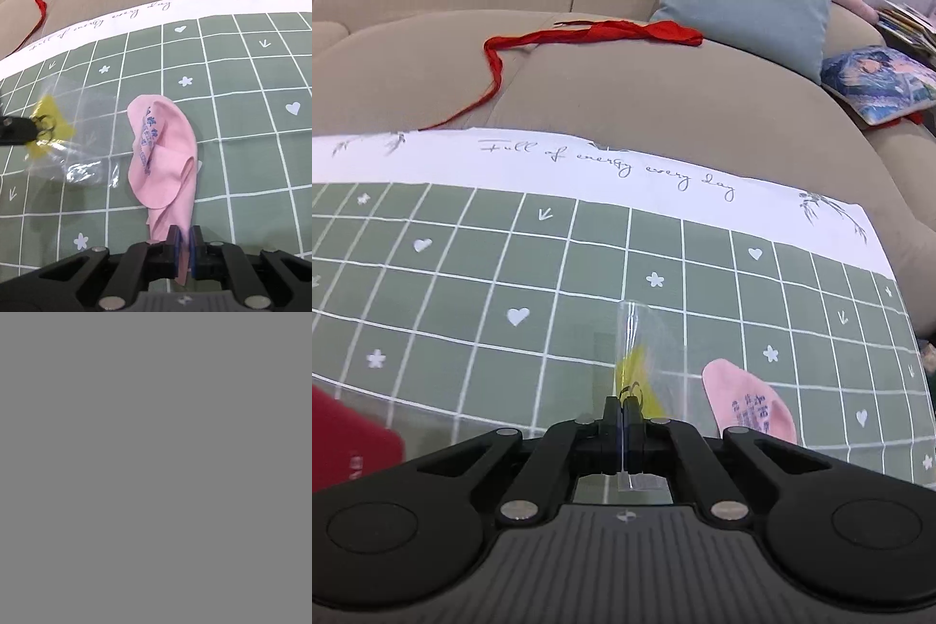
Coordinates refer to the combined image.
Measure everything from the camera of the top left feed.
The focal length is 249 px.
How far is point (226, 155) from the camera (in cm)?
18.7
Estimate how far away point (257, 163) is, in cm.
18.1
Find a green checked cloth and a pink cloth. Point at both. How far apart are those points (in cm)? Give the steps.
Green checked cloth: at (255, 98), depth ≈ 20.6 cm
Pink cloth: at (159, 155), depth ≈ 18.4 cm
Difference in the image plane ≈ 9.6 cm
Depth difference = 20.6 - 18.4 = 2.2 cm
Distance = √(difference in the image plane² + depth difference²) = √(9.6² + 2.2²) = 9.8 cm
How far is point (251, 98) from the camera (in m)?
0.207
